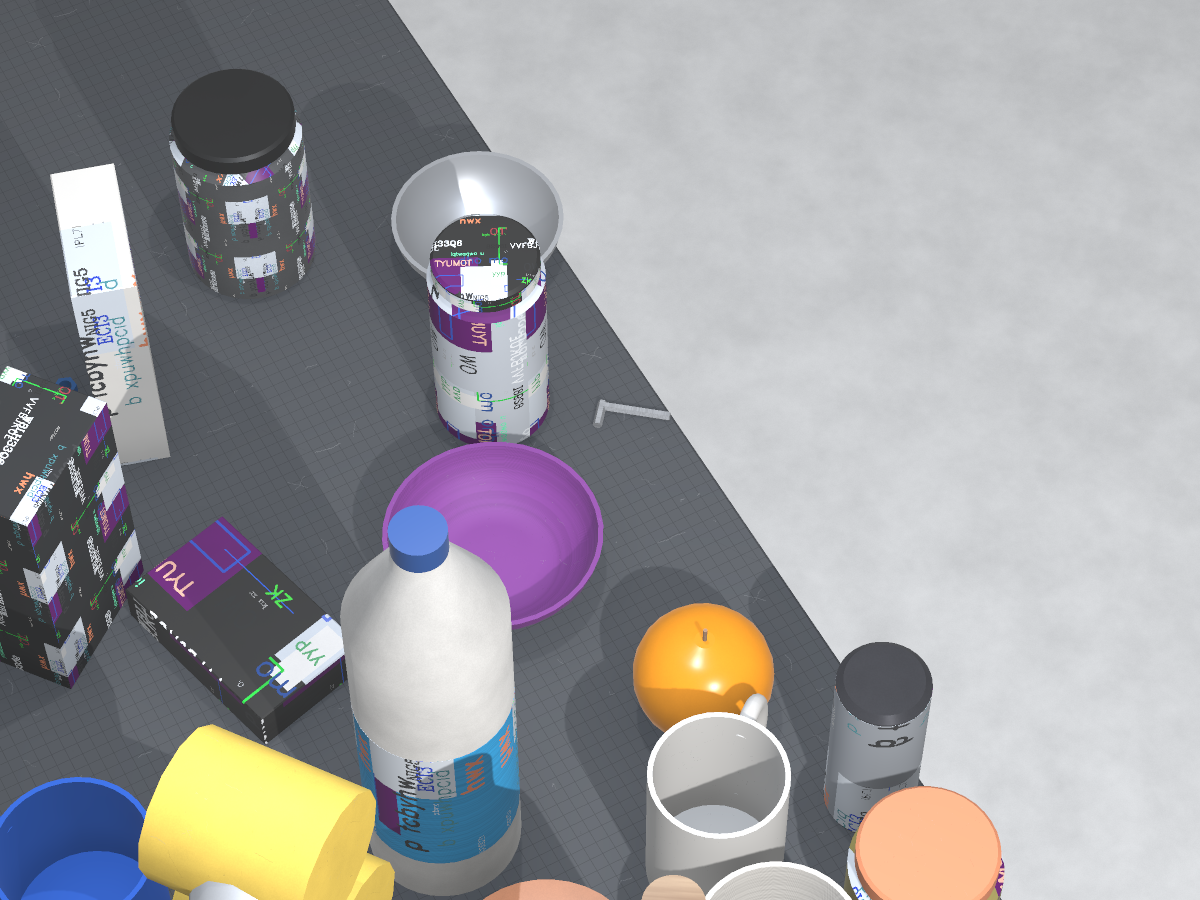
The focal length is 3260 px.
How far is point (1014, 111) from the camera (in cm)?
315.0
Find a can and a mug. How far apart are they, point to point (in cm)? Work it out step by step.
Can: at (875, 729), depth ~ 176.7 cm
Mug: at (716, 795), depth ~ 186.9 cm
Gap in the image plane ~ 9.5 cm
Depth gap = 186.9 - 176.7 = 10.2 cm
Distance = sqrt(gap in the image plane**2 + depth gap**2) = sqrt(9.5**2 + 10.2**2) = 13.9 cm
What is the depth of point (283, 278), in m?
2.079
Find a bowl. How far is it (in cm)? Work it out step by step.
Position in the image: (513, 520)
Edges: (416, 469), (589, 577)
Span in the image = sqrt((589 - 416)**2 + (577 - 469)**2) = 204 px
True span ~ 12.6 cm
Depth = focal length * true span / span in the image = 3260 * 12.6 / 204 = 201.4 cm
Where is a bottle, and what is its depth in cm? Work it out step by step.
Position in the image: (434, 707)
Edges: (352, 709), (514, 691)
Span in the image = sqrt((514 - 352)**2 + (709 - 691)**2) = 163 px
True span ~ 8.6 cm
Depth = focal length * true span / span in the image = 3260 * 8.6 / 163 = 172.0 cm
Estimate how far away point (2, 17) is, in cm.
223.1
